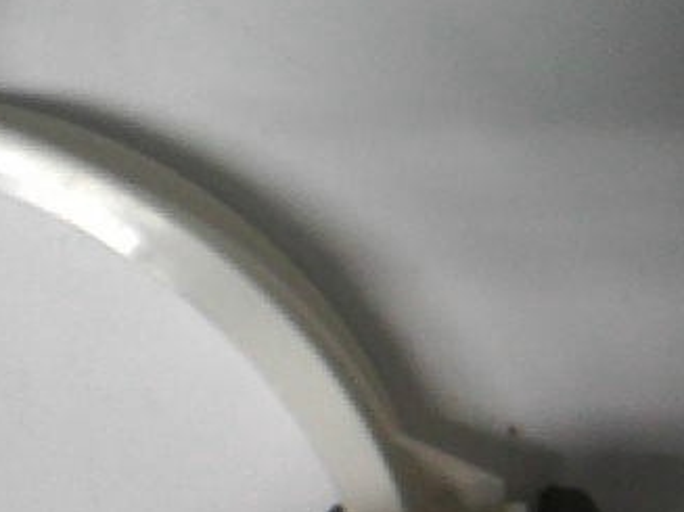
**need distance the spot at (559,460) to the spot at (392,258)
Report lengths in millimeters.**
33

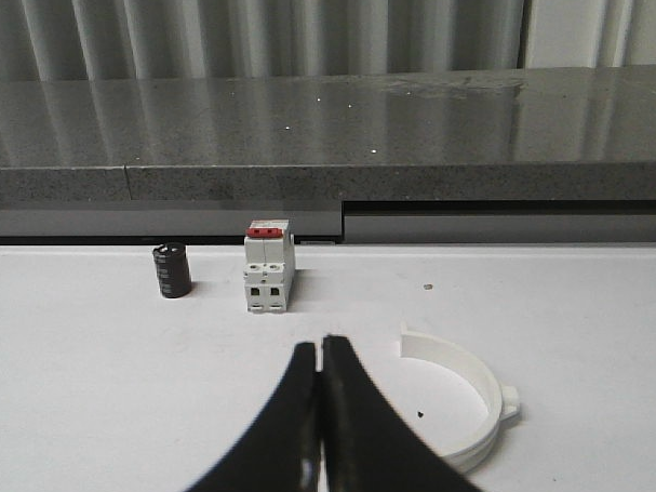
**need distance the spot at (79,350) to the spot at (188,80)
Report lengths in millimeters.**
769

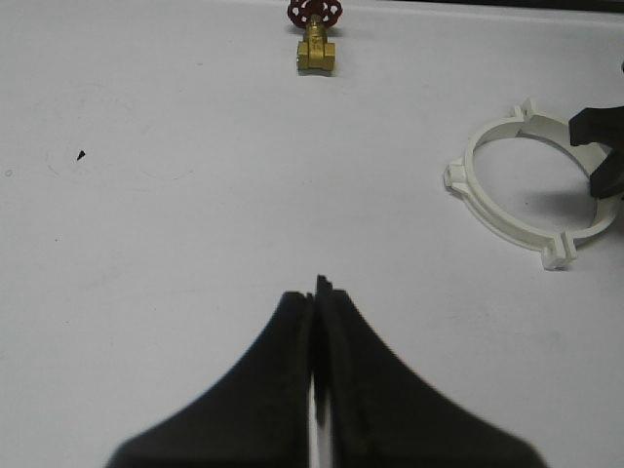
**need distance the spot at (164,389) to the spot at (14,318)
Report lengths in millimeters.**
108

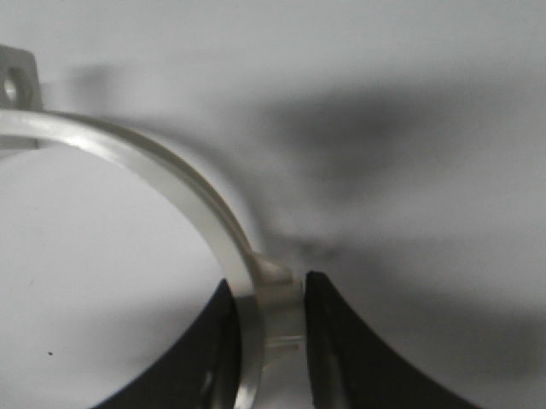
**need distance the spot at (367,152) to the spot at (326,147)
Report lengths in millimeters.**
13

